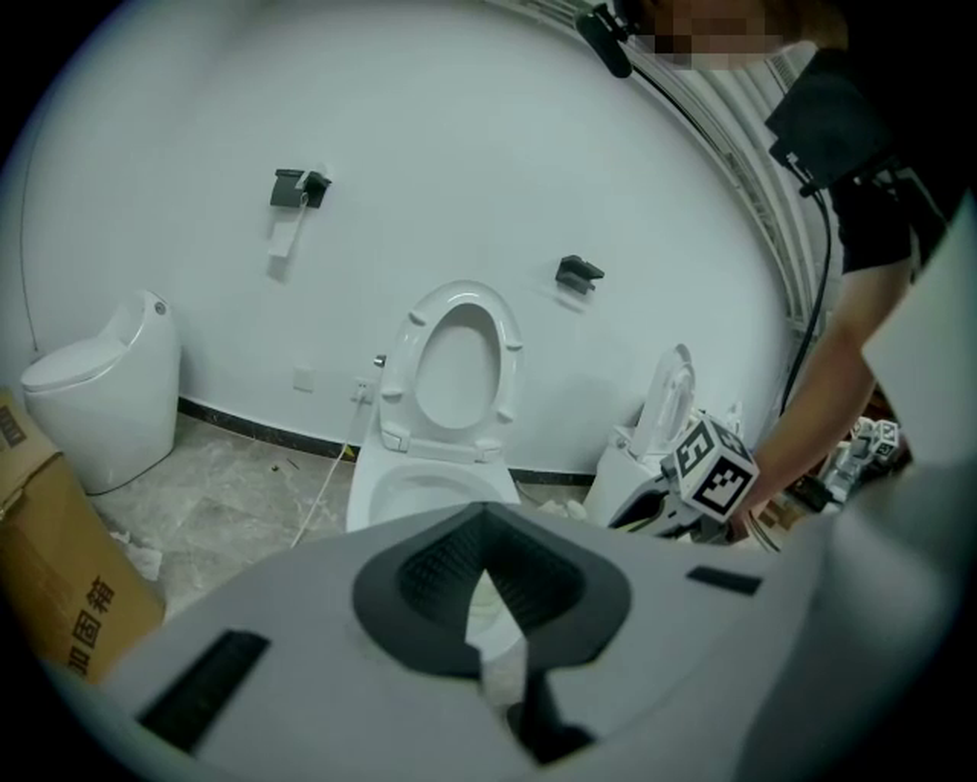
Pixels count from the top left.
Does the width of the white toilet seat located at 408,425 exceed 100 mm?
yes
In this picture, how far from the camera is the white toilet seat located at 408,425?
545 mm
